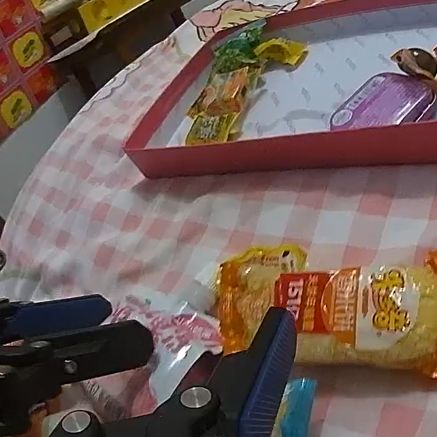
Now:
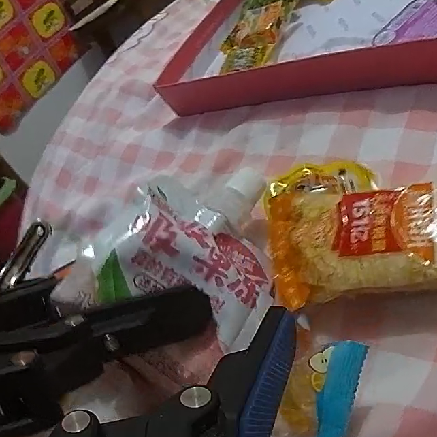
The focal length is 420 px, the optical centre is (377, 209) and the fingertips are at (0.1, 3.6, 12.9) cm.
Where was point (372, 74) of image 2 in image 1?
[328, 156]
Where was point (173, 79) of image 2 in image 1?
[140, 143]
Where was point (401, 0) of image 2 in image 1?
[362, 73]
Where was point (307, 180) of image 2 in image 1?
[254, 260]
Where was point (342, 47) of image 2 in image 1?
[302, 124]
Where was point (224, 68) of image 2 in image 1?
[191, 135]
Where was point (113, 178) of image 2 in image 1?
[84, 235]
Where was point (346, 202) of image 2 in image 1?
[283, 281]
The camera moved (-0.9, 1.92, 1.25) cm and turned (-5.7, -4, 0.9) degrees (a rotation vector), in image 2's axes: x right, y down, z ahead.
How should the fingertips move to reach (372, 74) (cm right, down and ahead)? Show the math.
In image 1: (328, 156)
Lens distortion: too large to triangulate
Depth ~ 21.1 cm
Right of the camera ~ -0.2 cm
Down from the camera ~ -7.0 cm
From the fingertips = (right, down, depth) - fingertips = (-0.2, -7.0, 21.1) - (0.1, 3.6, 12.9) = (-0.3, -10.6, 8.2) cm
Would closing now pinch that exact spot? no
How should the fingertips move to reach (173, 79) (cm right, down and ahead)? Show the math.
In image 1: (140, 143)
Lens distortion: too large to triangulate
Depth ~ 28.0 cm
Right of the camera ~ -15.4 cm
Down from the camera ~ -9.8 cm
From the fingertips = (right, down, depth) - fingertips = (-15.4, -9.8, 28.0) - (0.1, 3.6, 12.9) = (-15.5, -13.4, 15.1) cm
Would closing now pinch that exact spot? no
